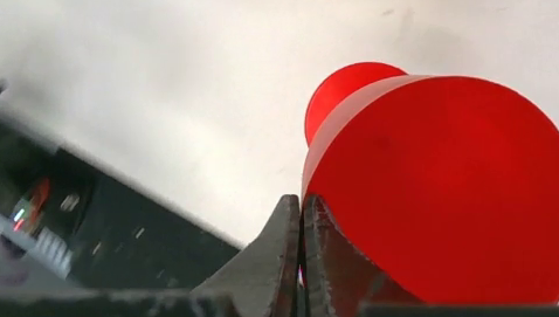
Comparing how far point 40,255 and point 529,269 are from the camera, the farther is point 40,255.
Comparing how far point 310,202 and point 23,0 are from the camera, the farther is point 23,0.
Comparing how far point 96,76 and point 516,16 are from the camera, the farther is point 96,76.
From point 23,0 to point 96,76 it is 6 inches.
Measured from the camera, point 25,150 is 22 inches away.
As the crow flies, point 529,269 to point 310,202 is 3 inches.
